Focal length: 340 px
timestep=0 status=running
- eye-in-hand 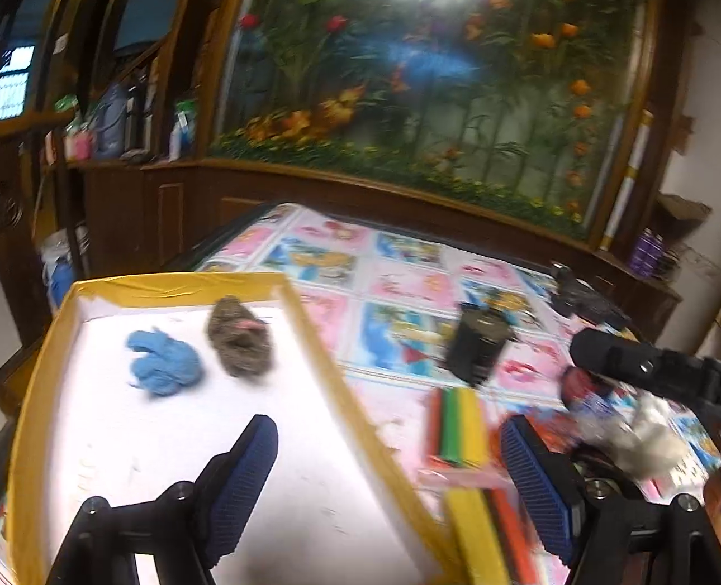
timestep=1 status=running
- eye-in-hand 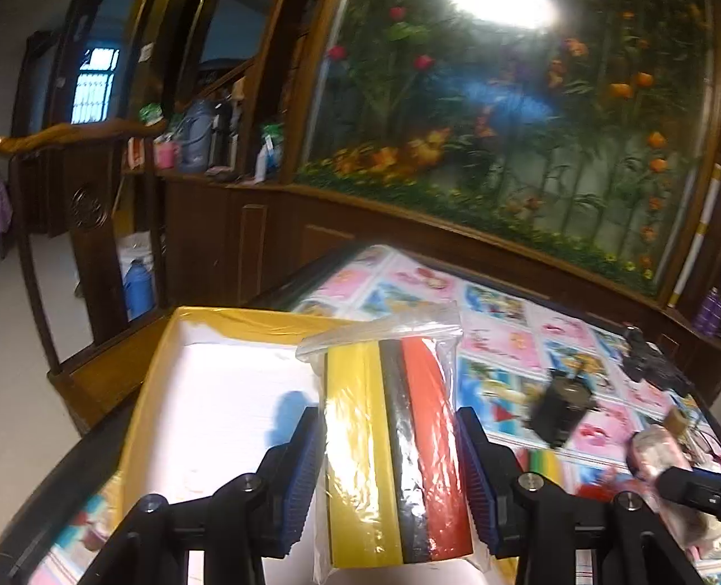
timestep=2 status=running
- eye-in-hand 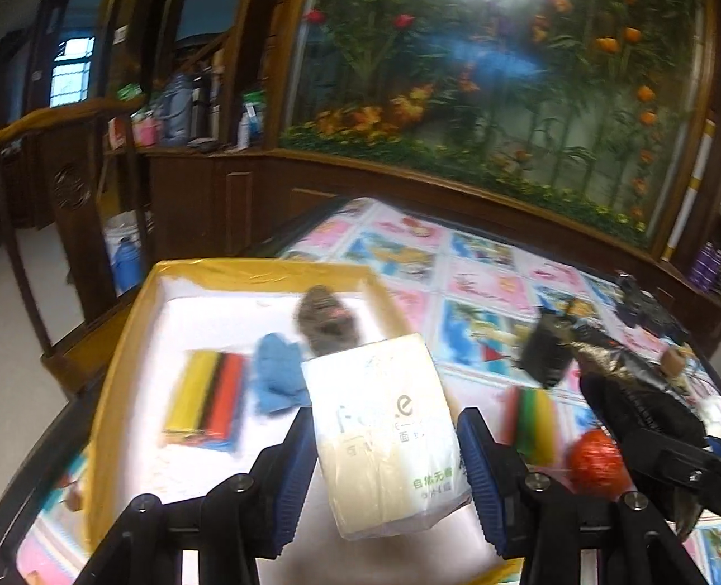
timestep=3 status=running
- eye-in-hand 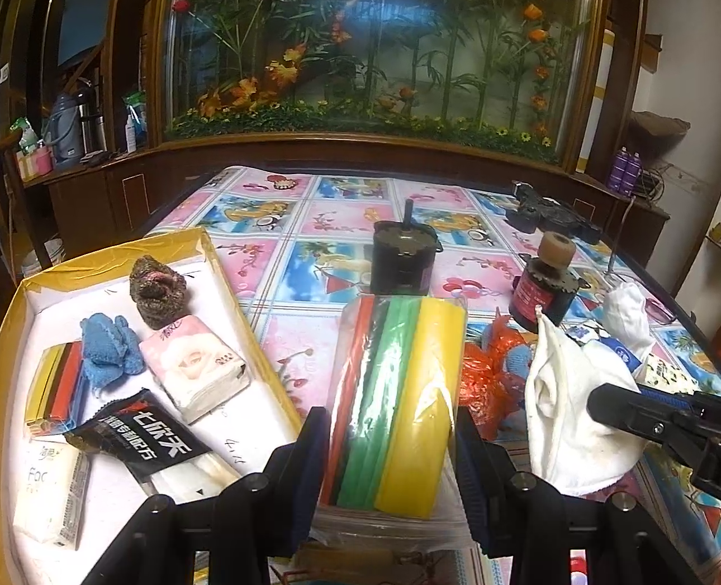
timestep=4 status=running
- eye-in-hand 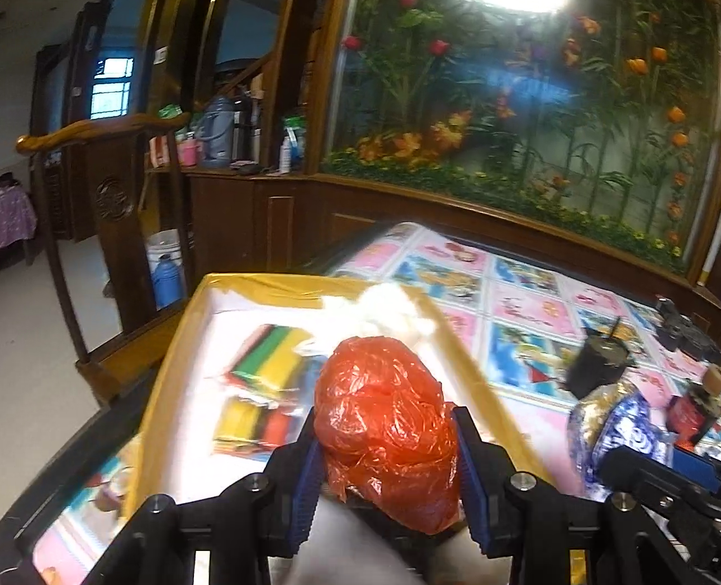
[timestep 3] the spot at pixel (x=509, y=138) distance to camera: 1.3 meters
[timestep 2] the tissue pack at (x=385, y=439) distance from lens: 0.1 meters
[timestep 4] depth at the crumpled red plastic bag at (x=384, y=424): 0.1 meters
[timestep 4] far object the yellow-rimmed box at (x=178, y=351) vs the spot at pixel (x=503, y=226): the spot at pixel (x=503, y=226)
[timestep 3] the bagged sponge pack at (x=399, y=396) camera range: 0.1 meters
